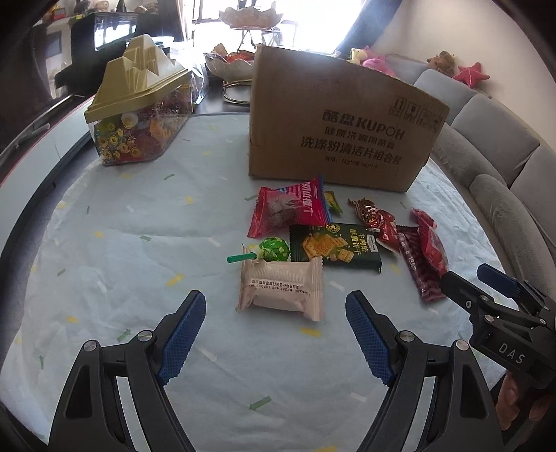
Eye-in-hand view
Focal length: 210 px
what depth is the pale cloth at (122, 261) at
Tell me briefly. From the lens, the pale cloth at (122, 261) is about 6.2 in away.
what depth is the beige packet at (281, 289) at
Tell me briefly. From the lens, the beige packet at (281, 289) is about 5.5 in away.
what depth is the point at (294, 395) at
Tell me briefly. From the lens, the point at (294, 395) is about 4.5 in away.
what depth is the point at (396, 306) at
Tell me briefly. From the lens, the point at (396, 306) is about 6.4 in away.
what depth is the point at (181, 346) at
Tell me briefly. From the lens, the point at (181, 346) is about 3.1 in away.
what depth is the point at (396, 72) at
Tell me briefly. From the lens, the point at (396, 72) is about 60.4 in away.
